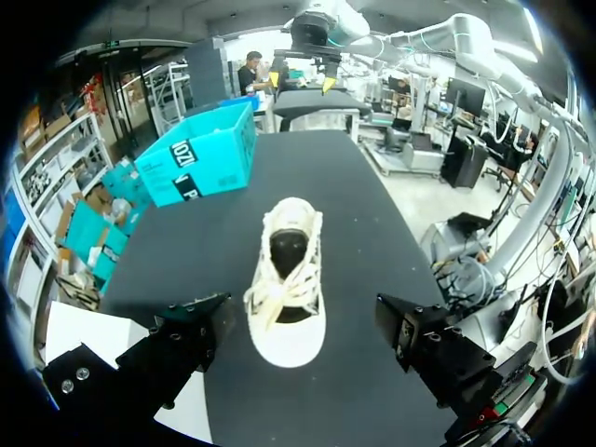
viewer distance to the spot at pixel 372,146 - 2.13 m
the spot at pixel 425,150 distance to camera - 1.65 m
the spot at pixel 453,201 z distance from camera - 1.52 m
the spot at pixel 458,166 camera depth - 1.52 m
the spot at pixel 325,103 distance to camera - 1.23 m
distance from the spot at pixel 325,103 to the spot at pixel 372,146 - 1.12 m
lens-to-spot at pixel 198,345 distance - 0.06 m
